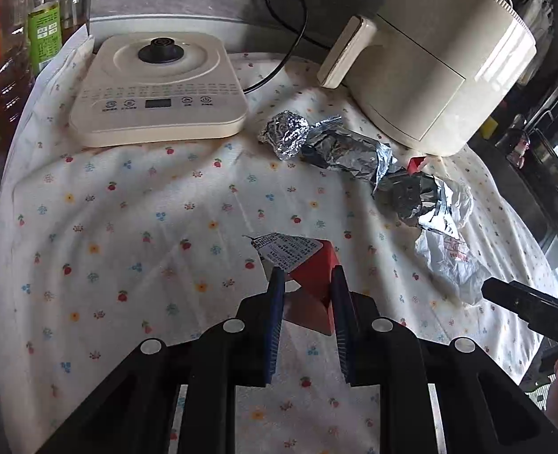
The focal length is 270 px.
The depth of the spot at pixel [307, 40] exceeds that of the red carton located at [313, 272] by 26.0 centimeters.
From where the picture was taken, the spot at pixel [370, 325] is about 7.3 centimeters away.
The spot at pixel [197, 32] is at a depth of 31.2 centimeters.
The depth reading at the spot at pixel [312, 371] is 15.8 centimeters.
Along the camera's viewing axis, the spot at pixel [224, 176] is 21.7 centimeters out.
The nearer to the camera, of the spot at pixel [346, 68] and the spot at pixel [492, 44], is the spot at pixel [492, 44].
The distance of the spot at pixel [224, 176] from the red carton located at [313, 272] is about 13.2 centimeters.
